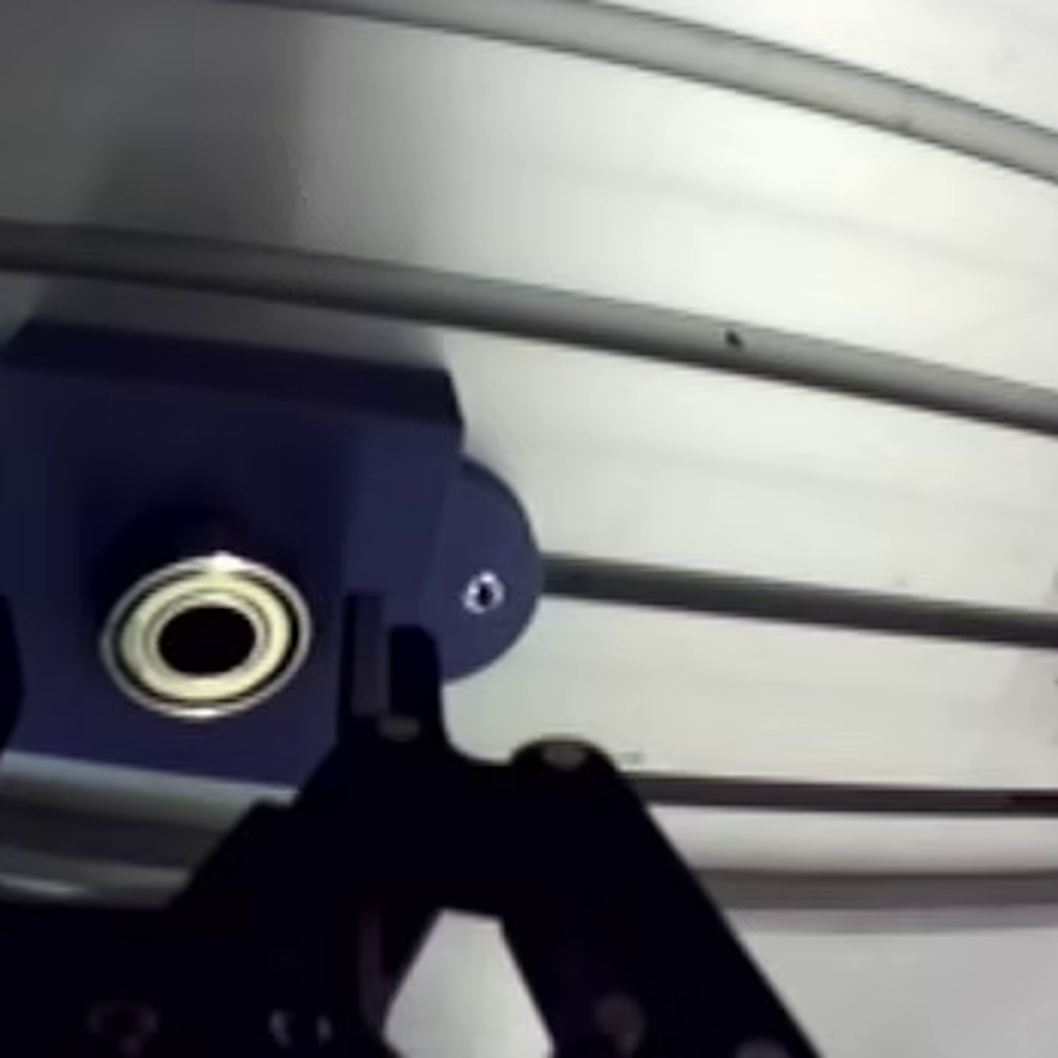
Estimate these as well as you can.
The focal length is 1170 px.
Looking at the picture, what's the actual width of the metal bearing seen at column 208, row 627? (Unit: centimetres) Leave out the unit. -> 3.4
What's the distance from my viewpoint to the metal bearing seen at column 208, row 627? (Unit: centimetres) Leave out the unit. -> 18.7
